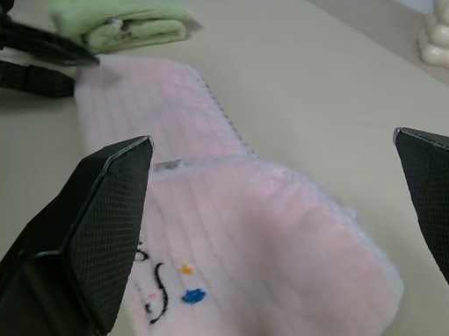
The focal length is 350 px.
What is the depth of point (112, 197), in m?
0.072
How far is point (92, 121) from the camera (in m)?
0.293
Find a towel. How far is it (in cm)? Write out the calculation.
Location: (107, 11)
Edges: (50, 16), (186, 9)
Size in the image = √((186 - 50)² + (16 - 9)²) = 136 px
Actual size ≈ 15.3 cm
Distance = focal length · actual size / size in the image = 350 · 15.3 / 136 = 39.4 cm
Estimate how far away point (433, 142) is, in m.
0.082
